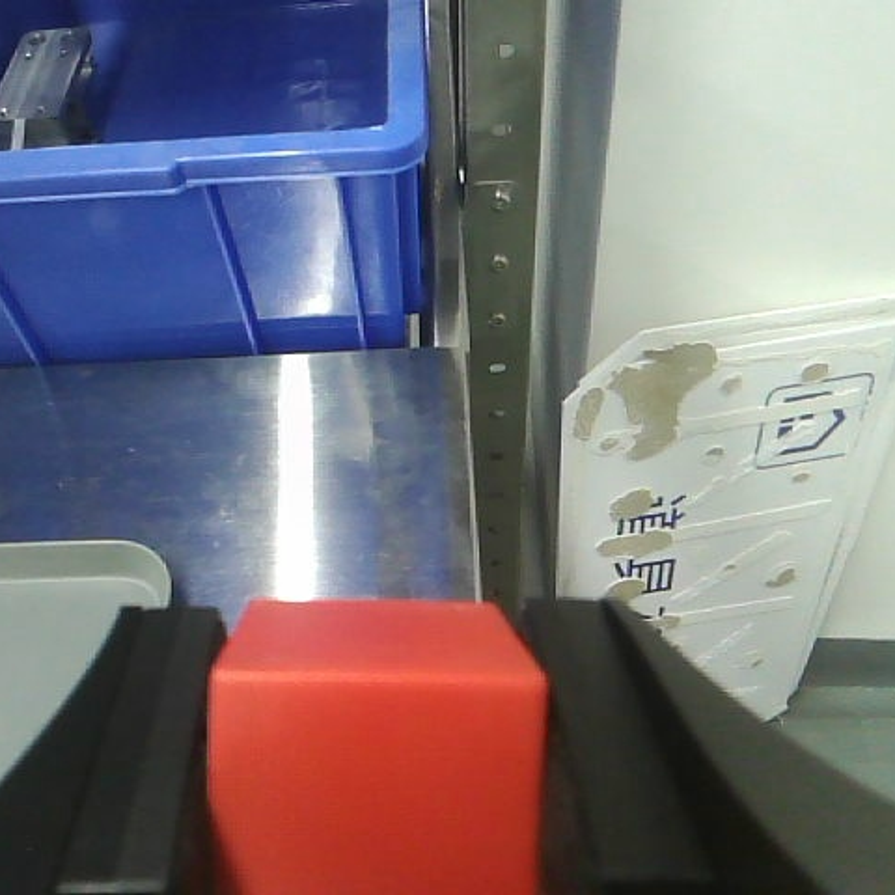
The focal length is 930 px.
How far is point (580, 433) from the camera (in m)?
0.83
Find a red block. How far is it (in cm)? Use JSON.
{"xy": [375, 726], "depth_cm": 9.2}
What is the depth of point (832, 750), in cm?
116.6
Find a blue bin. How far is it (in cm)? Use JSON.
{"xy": [239, 215], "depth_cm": 48.4}
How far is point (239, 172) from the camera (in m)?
0.46
